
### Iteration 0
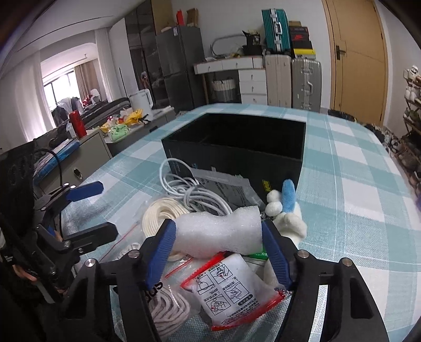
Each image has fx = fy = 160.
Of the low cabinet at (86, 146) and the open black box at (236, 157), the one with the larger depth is the low cabinet.
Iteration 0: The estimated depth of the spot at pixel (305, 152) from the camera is 10.8 inches.
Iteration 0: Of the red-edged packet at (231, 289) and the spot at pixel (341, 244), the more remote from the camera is the spot at pixel (341, 244).

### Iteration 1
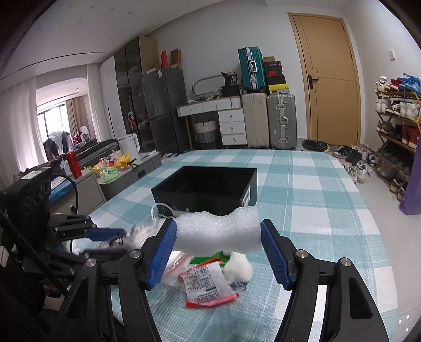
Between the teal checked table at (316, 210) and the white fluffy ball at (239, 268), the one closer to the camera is the white fluffy ball.
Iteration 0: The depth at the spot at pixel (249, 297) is 3.7 inches.
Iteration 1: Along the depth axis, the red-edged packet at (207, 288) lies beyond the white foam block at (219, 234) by 1.4 inches.

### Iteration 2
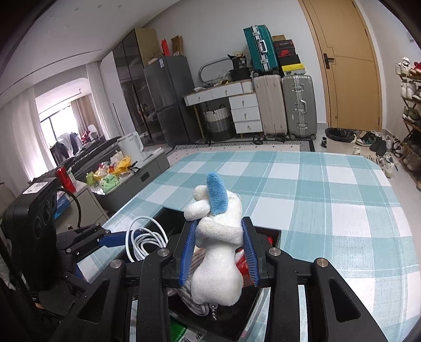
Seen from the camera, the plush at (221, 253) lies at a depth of 4.0 inches.

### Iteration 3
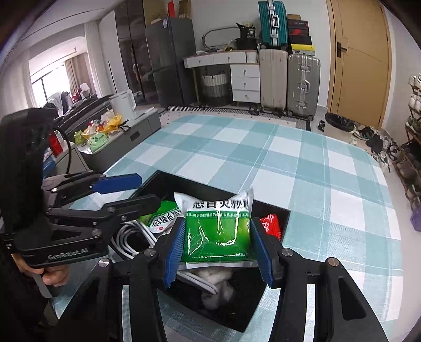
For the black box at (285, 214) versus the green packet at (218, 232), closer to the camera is the green packet.
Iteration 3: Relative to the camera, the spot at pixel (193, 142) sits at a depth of 16.0 inches.
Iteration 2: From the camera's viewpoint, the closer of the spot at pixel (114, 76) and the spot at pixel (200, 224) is the spot at pixel (200, 224).
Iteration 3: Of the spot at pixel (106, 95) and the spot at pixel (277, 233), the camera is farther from the spot at pixel (106, 95).
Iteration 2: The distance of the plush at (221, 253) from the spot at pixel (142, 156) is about 46.4 inches.
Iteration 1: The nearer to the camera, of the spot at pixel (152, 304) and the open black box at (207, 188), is the spot at pixel (152, 304).
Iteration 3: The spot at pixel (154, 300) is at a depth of 1.9 inches.
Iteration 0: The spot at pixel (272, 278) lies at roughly 4.2 inches from the camera.
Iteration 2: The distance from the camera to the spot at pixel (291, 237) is 8.8 inches.
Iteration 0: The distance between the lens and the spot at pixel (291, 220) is 4.7 inches.
